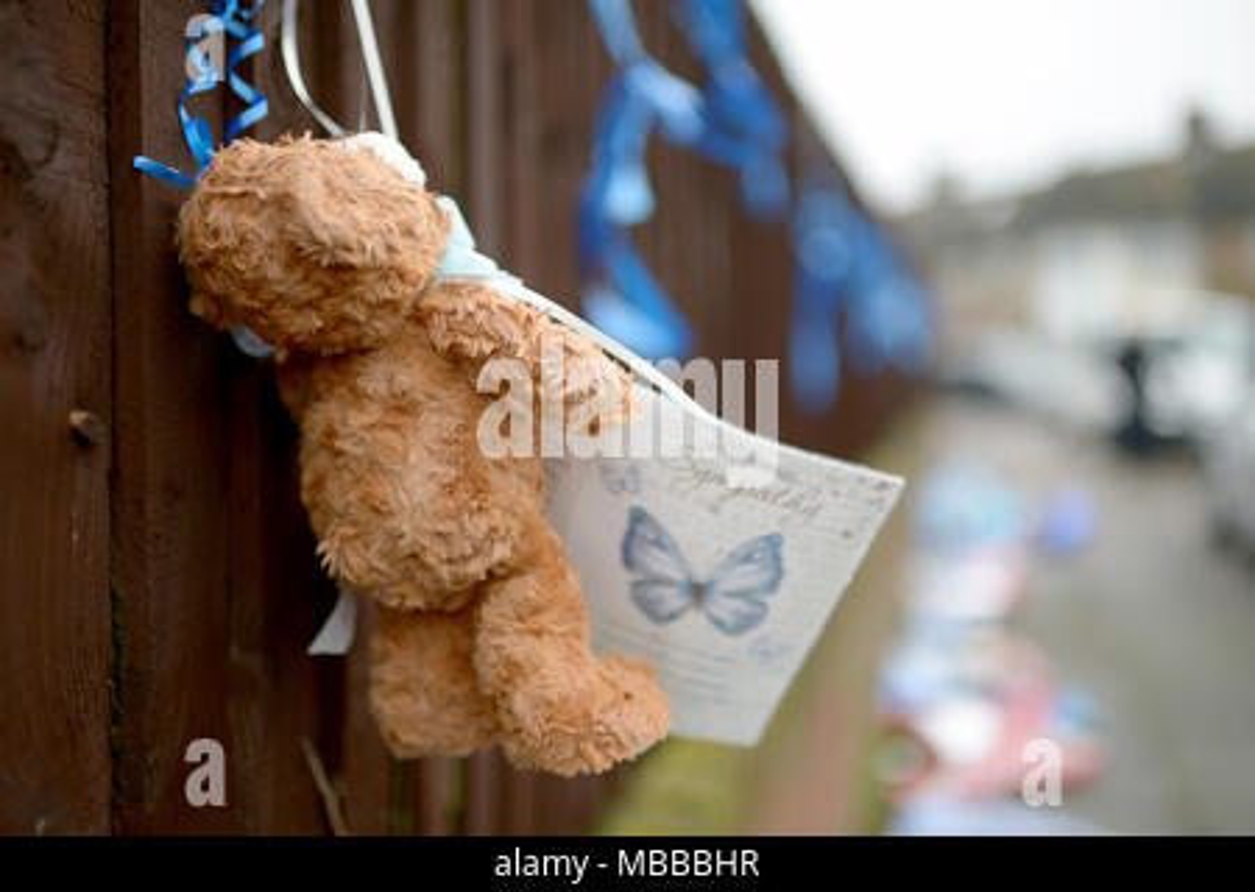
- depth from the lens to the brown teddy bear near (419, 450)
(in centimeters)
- 43.7 centimetres
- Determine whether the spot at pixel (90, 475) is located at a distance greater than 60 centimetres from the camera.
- no
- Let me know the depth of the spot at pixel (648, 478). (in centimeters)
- 49.4 centimetres
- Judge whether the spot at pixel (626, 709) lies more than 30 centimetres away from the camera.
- yes
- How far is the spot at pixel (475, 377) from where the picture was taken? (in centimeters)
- 44.4 centimetres
